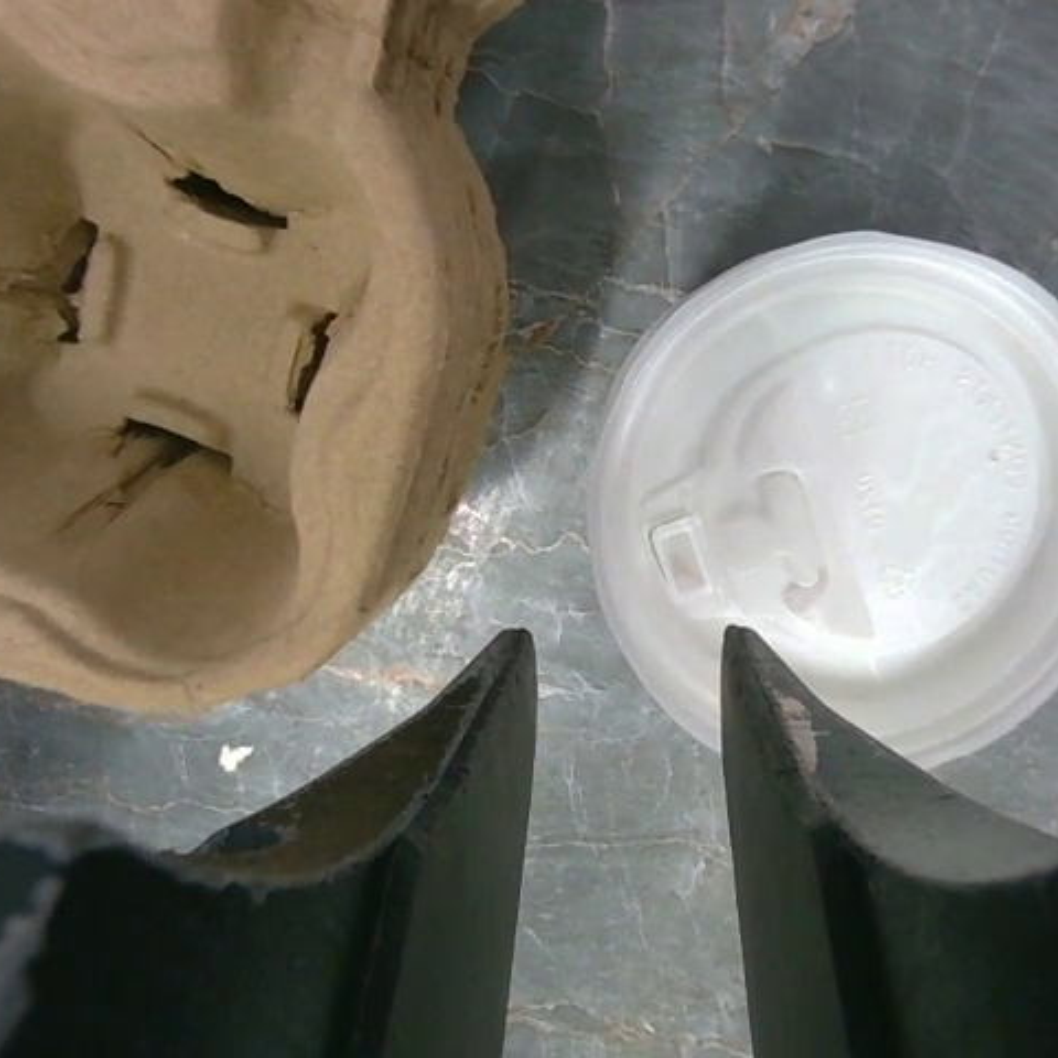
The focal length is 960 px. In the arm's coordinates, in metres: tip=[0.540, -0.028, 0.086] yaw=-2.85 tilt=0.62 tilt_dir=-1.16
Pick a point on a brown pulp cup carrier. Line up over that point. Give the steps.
Brown pulp cup carrier: at (98, 265)
Where the gripper would land: (635, 603)
Error right in the image ≈ -0.096 m
Error up in the image ≈ 0.059 m
Image right, in the arm's axes = (cos(yaw), sin(yaw)) = (cos(-2.85), sin(-2.85)) = (-0.958, -0.287)
Image up, in the arm's axes = (-sin(yaw), cos(yaw)) = (0.287, -0.958)
Move = error right · image right + error up · image up = -0.096 · (-0.958, -0.287) + 0.059 · (0.287, -0.958) = (0.109, -0.029) m
New position = tip + move = (0.540, -0.028) + (0.109, -0.029) = (0.649, -0.057) m
Distance to move = √(0.109² + (-0.029)²) = 0.113 m
Lined up before moving (within 0.02 m)? 0.113 ≥ 0.02, so no
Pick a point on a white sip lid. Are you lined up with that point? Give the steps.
White sip lid: at (865, 483)
Where the gripper would land: (635, 603)
Error right in the image ≈ 0.039 m
Error up in the image ≈ 0.023 m
Image right, in the arm's axes = (cos(yaw), sin(yaw)) = (cos(-2.85), sin(-2.85)) = (-0.958, -0.287)
Image up, in the arm's axes = (-sin(yaw), cos(yaw)) = (0.287, -0.958)
Move = error right · image right + error up · image up = 0.039 · (-0.958, -0.287) + 0.023 · (0.287, -0.958) = (-0.031, -0.033) m
New position = tip + move = (0.540, -0.028) + (-0.031, -0.033) = (0.509, -0.061) m
Distance to move = √((-0.031)² + (-0.033)²) = 0.045 m
Lined up (within 0.02 m)? 0.045 ≥ 0.02, so no
